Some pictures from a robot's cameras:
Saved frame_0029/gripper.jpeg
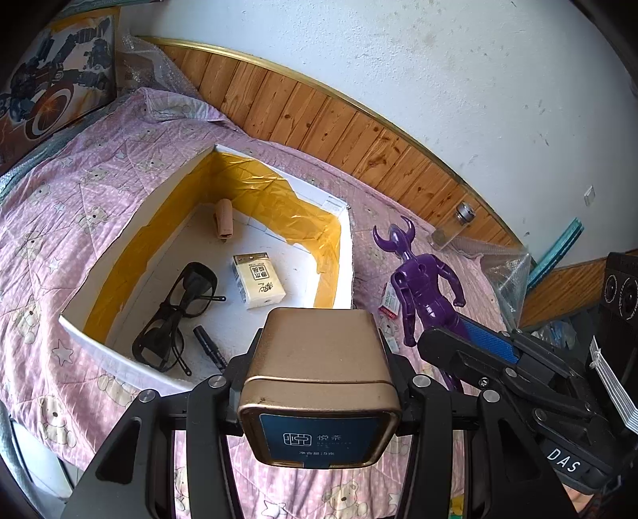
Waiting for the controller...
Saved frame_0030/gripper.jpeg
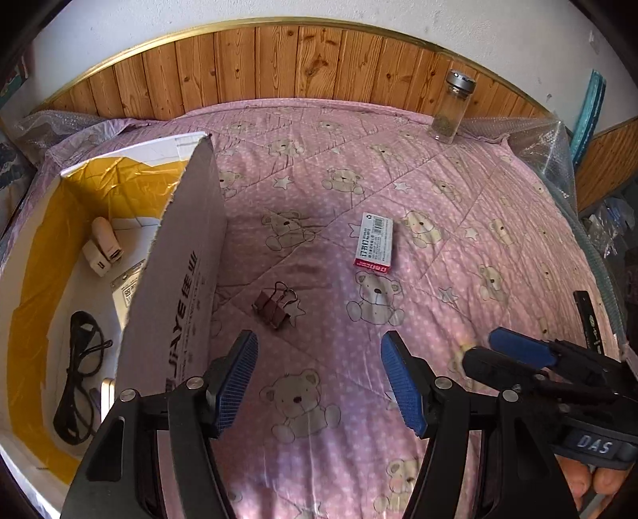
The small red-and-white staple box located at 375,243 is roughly 3.8 centimeters across.
